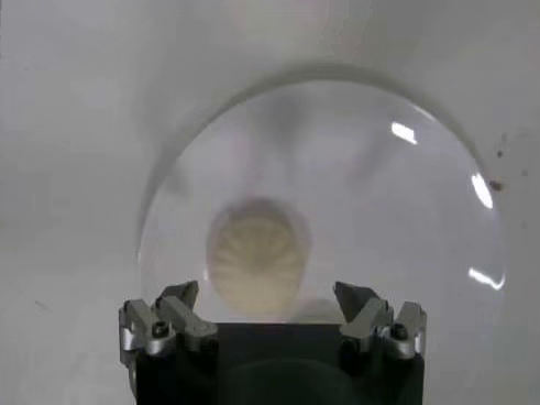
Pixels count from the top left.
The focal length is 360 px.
Prompt: 380 millimeters: is point (166, 135) farther than that from the camera? Answer in JSON.
Response: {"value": false}

Prompt: In terms of depth, which comes first from the camera: point (477, 85) or point (193, 174)? Answer in JSON.
Response: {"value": "point (193, 174)"}

Prompt: Would point (463, 145) be farther from the viewpoint than point (410, 308)? Answer in JSON.
Response: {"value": true}

Prompt: Tell me how far into the scene point (397, 221) sits, measured from the camera. (in mm) Answer in JSON.
Response: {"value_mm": 321}

Prompt: what is distance of point (425, 18) to the camera
(in mm) Answer in JSON.
Response: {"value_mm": 314}

Prompt: How far from point (193, 174) is point (410, 308) in mm? Answer in JSON.
Response: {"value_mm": 181}

